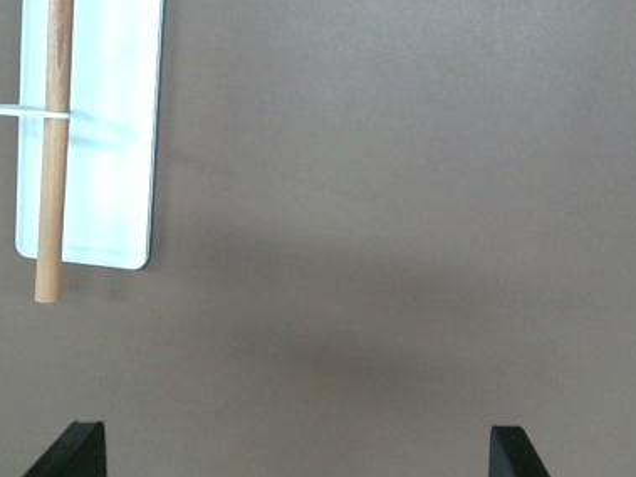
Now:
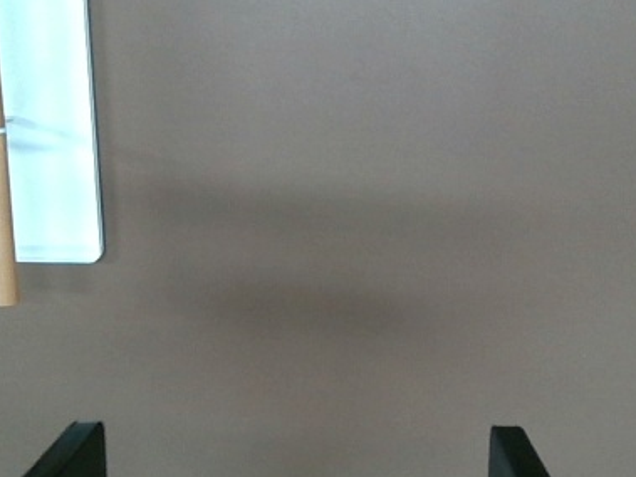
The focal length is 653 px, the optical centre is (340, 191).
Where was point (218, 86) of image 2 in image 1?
[288, 96]
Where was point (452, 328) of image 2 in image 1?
[510, 378]
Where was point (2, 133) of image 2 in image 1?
[66, 118]
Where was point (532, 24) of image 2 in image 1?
[625, 60]
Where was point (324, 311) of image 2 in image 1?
[374, 345]
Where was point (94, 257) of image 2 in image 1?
[138, 264]
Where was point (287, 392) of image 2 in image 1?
[325, 429]
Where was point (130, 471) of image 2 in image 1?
out of view
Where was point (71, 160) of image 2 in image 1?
[127, 159]
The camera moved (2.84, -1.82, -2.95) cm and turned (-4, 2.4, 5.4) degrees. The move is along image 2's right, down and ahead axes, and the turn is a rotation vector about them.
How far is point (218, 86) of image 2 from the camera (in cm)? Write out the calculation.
In image 1: (288, 96)
Lens distortion: small
With the camera's turn undone = (288, 96) rotated by (4, -2.4, -5.4) degrees = (249, 55)
Parallax in x = 249 - 218 = 31 px
Pixels from centre = 249 - 340 = -91 px
Depth = (focal length * move right - pixels from centre * move ahead) / parallax = (653 * 2.84 - (-91) * (-2.95)) / 31 = (1854.52 - 268.45) / 31 = 1586.07 / 31 = 51.2 cm
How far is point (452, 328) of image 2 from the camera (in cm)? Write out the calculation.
In image 1: (510, 378)
Lens distortion: small
With the camera's turn undone = (510, 378) rotated by (4, -2.4, -5.4) degrees = (493, 313)
Parallax in x = 493 - 452 = 41 px
Pixels from centre = 493 - 340 = 153 px
Depth = (focal length * move right - pixels from centre * move ahead) / parallax = (653 * 2.84 - 153 * (-2.95)) / 41 = (1854.52 - (-451.35)) / 41 = 2305.87 / 41 = 56.2 cm
